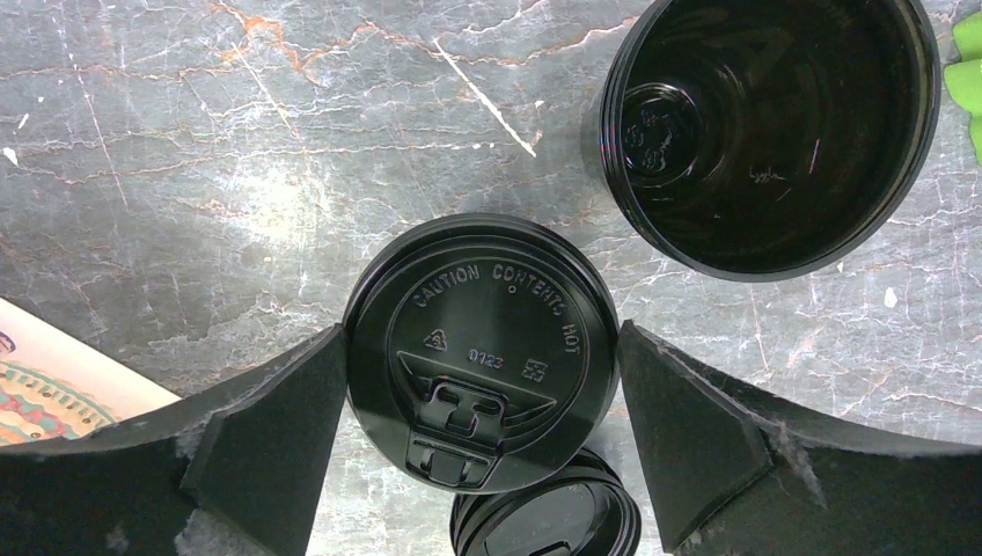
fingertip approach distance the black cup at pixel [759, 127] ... 87 millimeters
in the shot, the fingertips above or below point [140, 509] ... above
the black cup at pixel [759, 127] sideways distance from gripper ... 107 millimeters right
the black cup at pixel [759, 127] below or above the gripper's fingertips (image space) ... above
